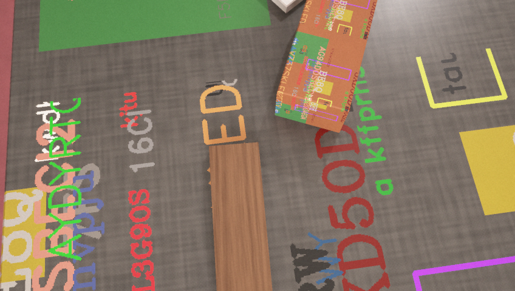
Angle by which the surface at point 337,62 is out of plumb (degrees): 90 degrees
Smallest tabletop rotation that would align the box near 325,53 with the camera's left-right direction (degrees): 73 degrees
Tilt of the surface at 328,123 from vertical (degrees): 0 degrees
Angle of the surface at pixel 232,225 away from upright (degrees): 90 degrees
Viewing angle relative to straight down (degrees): 20 degrees
